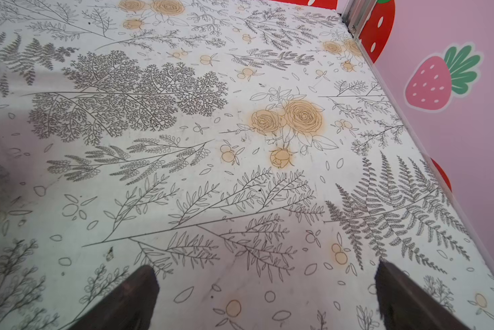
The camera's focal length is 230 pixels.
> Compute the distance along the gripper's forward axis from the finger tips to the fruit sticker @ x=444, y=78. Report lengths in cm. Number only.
23.8
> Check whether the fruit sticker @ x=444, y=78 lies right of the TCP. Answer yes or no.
yes
